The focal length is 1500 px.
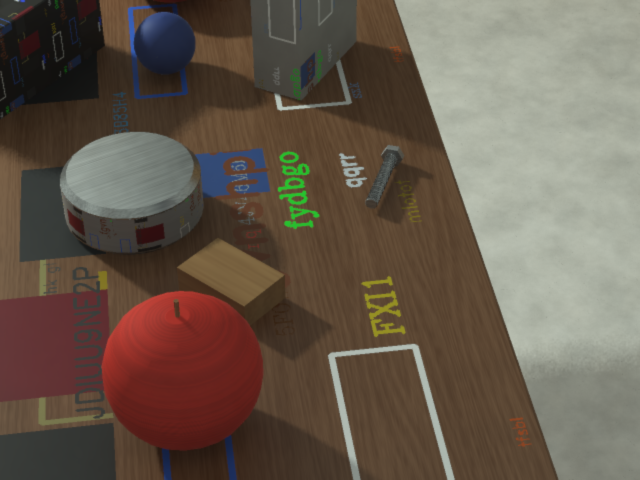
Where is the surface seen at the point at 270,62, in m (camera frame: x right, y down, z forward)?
(-0.033, -0.120, 1.011)

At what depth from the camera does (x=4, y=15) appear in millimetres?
986

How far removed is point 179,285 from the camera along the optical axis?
34.23 inches

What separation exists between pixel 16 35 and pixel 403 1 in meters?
1.570

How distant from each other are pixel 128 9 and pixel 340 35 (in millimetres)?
173

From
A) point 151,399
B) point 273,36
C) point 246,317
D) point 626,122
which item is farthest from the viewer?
point 626,122

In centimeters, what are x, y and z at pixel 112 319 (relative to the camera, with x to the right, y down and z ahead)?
(-11.8, 4.5, 85.4)

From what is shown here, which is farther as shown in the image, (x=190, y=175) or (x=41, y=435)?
(x=190, y=175)

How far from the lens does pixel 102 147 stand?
92.2cm

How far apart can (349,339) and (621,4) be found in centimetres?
177.1

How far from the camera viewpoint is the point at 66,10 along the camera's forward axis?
1024mm

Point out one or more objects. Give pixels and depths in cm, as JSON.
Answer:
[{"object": "block", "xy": [233, 279], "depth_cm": 85.2}, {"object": "ball", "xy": [164, 43], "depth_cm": 101.6}]

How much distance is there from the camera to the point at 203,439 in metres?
0.746

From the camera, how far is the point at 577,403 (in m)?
1.787

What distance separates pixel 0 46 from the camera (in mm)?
980

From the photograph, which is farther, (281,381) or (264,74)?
(264,74)

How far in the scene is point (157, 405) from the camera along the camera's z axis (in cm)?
73.0

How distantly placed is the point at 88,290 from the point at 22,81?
0.205m
